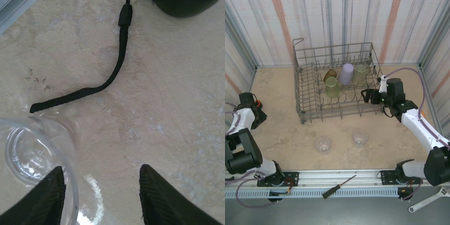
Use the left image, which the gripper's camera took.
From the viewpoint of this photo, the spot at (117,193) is 0.160 m away.
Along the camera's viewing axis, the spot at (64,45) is 0.146 m out.
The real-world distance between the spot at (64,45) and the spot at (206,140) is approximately 0.145 m.
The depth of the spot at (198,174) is 0.166 m.
